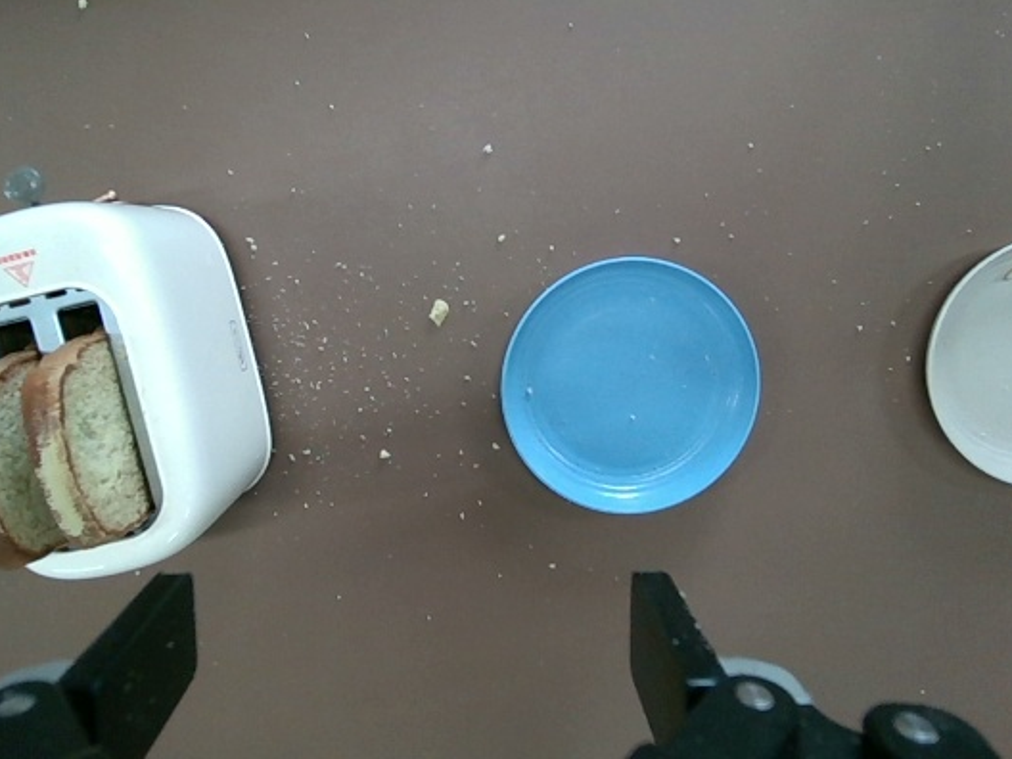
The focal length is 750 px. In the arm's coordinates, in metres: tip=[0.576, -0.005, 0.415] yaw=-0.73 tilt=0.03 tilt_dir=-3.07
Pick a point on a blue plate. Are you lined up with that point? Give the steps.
Blue plate: pixel (633, 357)
Spot straight below the gripper: (459, 329)
Error right in the picture ~ 0.135 m
Error up in the picture ~ -0.024 m
Picture right, in the arm's axes = (cos(yaw), sin(yaw)) = (cos(-0.73), sin(-0.73)) = (0.745, -0.667)
Picture up, in the arm's axes = (-sin(yaw), cos(yaw)) = (0.667, 0.745)
Move = error right * picture right + error up * picture up = 0.135 * (0.745, -0.667) + (-0.024) * (0.667, 0.745) = (0.085, -0.108) m
New position = tip + move = (0.576, -0.005) + (0.085, -0.108) = (0.661, -0.113) m
Distance to move = sqrt(0.085**2 + (-0.108)**2) = 0.137 m
Lined up (within 0.02 m)? 0.137 >= 0.02, so no
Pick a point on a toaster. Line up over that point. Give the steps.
Toaster: pixel (48, 275)
Spot straight below the gripper: (459, 329)
Error right in the picture ~ -0.229 m
Error up in the picture ~ 0.058 m
Picture right, in the arm's axes = (cos(yaw), sin(yaw)) = (cos(-0.73), sin(-0.73)) = (0.745, -0.667)
Picture up, in the arm's axes = (-sin(yaw), cos(yaw)) = (0.667, 0.745)
Move = error right * picture right + error up * picture up = -0.229 * (0.745, -0.667) + 0.058 * (0.667, 0.745) = (-0.132, 0.196) m
New position = tip + move = (0.576, -0.005) + (-0.132, 0.196) = (0.444, 0.191) m
Distance to move = sqrt((-0.132)**2 + 0.196**2) = 0.236 m
Lined up to begin with (within 0.02 m)? 0.236 >= 0.02, so no
